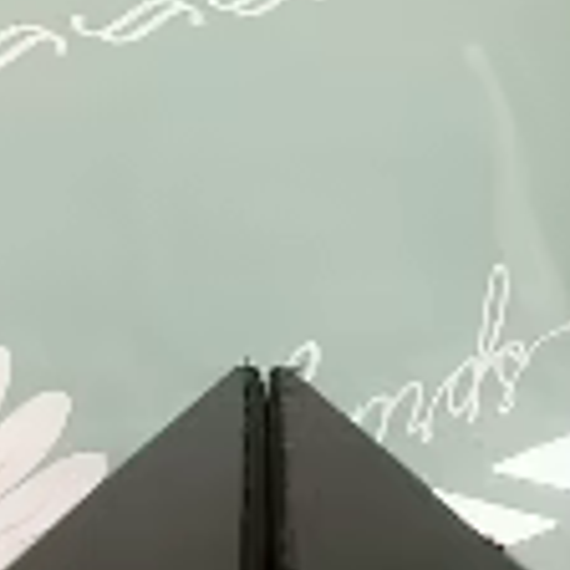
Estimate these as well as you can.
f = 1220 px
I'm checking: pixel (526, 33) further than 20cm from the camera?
yes
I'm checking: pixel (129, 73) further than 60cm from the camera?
no
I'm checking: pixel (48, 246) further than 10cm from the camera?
yes
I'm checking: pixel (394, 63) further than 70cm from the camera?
no
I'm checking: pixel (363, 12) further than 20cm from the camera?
yes
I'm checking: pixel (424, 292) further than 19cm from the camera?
yes
